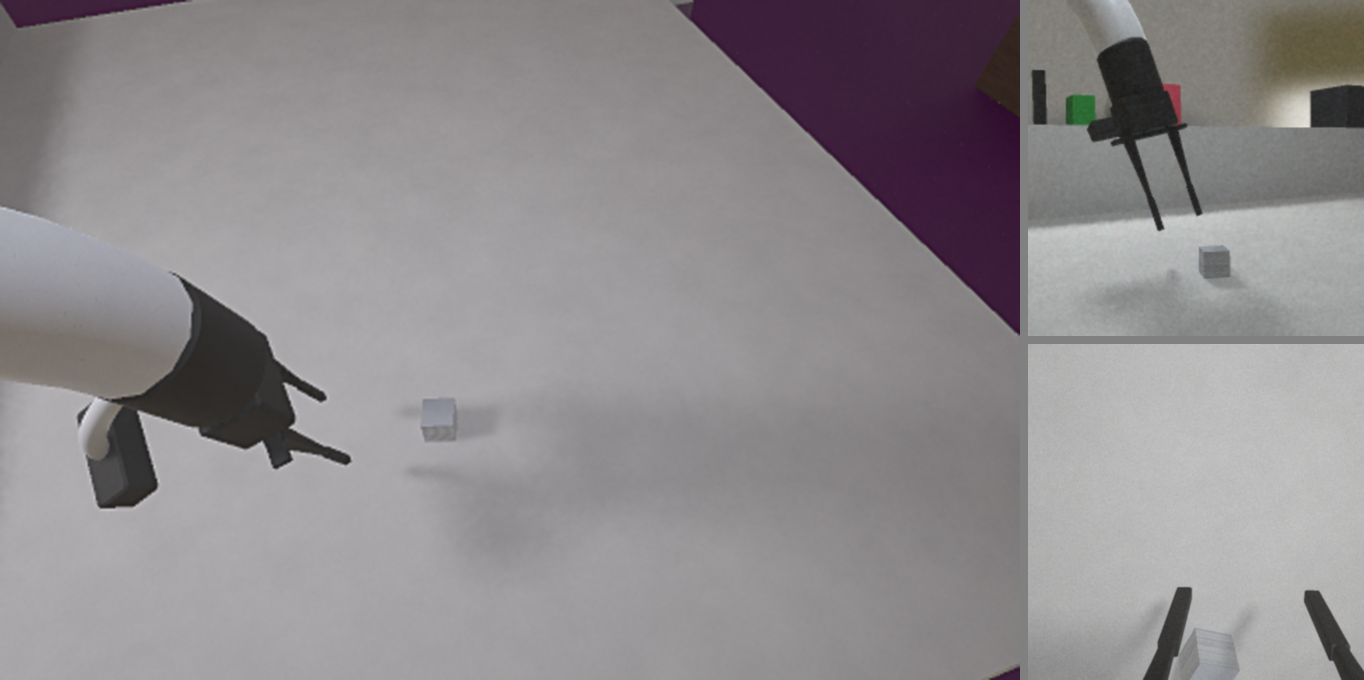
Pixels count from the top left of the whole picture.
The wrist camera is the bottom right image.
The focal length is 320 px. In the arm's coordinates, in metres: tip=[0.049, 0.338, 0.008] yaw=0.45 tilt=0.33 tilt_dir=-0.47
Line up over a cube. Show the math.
Cube: at (1208, 657)
Where the gripper would land: (1230, 543)
Gap right in the picture ≈ -0.017 m
Gap up in the picture ≈ -0.073 m
Picture right, in the arm's axes = (cos(yaw), sin(yaw)) = (cos(0.45), sin(0.45)) = (0.900, 0.435)
Picture up, in the arm's axes = (-sin(yaw), cos(yaw)) = (-0.435, 0.900)
Move = gap right · picture right + gap up · picture up = -0.017 · (0.900, 0.435) + (-0.073) · (-0.435, 0.900) = (0.016, -0.073) m
Target = tip + move = (0.049, 0.338) + (0.016, -0.073) = (0.065, 0.265) m
Length of the move = √(0.016² + (-0.073)²) = 0.075 m
Lined up before moving (within 0.02 m)? 0.075 ≥ 0.02, so no
